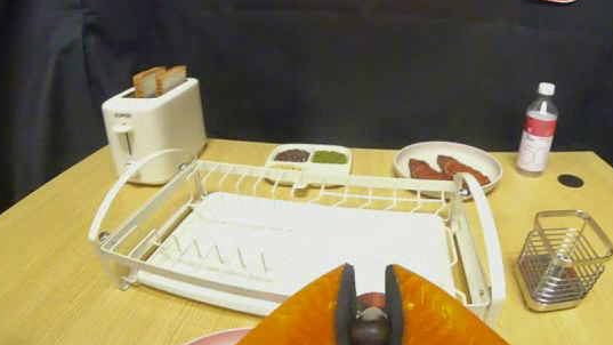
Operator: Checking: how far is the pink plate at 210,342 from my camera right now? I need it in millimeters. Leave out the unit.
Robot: 289
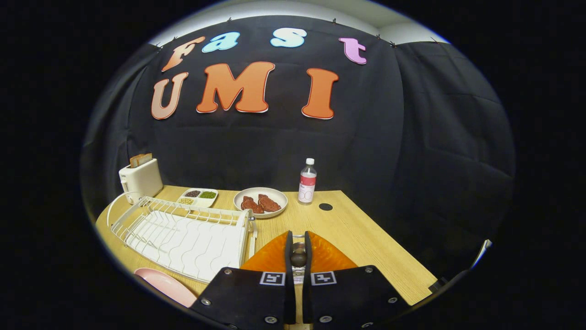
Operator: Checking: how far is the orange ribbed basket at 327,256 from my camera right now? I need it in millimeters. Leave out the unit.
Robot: 91
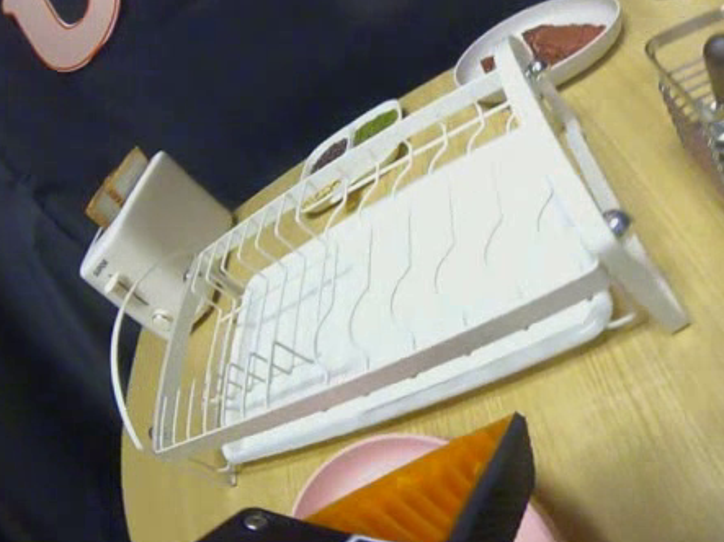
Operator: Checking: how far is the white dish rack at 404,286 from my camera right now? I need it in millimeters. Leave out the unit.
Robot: 422
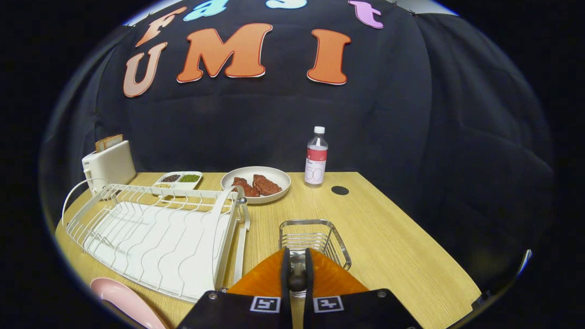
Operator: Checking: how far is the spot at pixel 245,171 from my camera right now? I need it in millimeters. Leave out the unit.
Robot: 550
